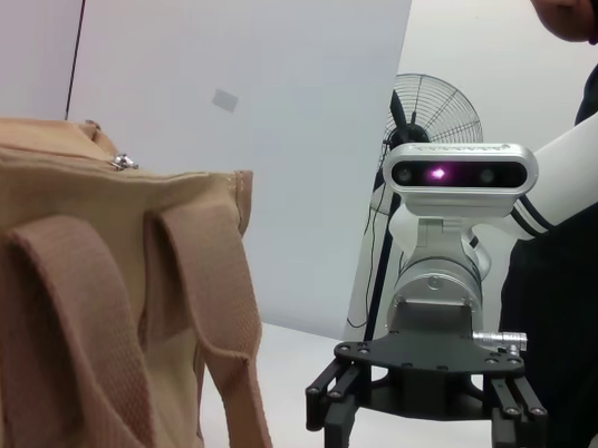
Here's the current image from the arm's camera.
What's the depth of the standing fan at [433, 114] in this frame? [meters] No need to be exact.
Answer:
approximately 1.89 meters
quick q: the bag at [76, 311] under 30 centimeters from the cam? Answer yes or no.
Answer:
yes
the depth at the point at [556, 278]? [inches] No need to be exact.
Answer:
approximately 38 inches
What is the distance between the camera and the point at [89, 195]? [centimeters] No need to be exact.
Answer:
approximately 18 centimeters
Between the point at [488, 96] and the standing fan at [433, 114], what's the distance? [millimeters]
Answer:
approximately 185 millimeters
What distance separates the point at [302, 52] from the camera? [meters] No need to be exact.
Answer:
approximately 0.87 meters
